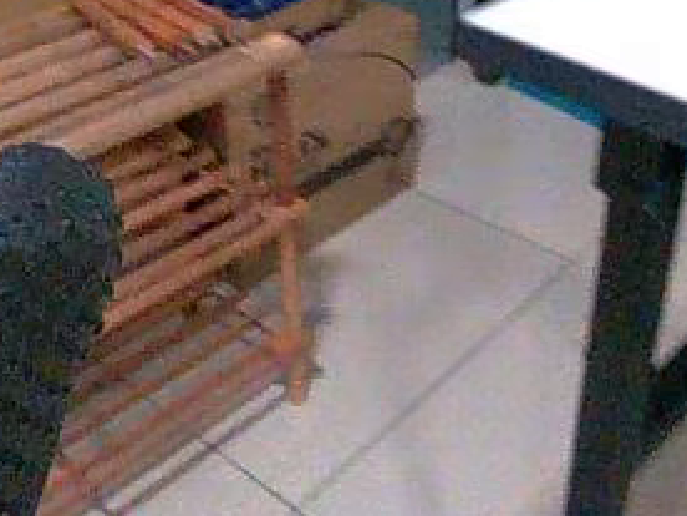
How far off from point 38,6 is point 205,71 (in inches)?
11.76

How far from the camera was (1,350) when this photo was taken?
7.9 cm

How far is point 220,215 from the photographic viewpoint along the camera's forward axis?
1093mm

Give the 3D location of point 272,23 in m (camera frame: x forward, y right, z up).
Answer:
(1.247, -0.090, 0.297)

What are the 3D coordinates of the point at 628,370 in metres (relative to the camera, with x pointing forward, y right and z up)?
(0.485, 0.135, -0.051)

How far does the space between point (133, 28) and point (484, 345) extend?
57.7 cm

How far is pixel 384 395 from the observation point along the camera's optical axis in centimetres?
119.5

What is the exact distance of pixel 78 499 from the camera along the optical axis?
1.09 meters

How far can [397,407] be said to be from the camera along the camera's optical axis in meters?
1.18

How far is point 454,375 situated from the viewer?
121.4 centimetres

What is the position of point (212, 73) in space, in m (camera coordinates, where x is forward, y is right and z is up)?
(0.910, -0.119, 0.170)

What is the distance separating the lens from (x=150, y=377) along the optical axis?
1.21m

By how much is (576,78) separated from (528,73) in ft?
0.07

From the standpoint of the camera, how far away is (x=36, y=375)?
0.09 metres

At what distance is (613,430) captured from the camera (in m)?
0.51
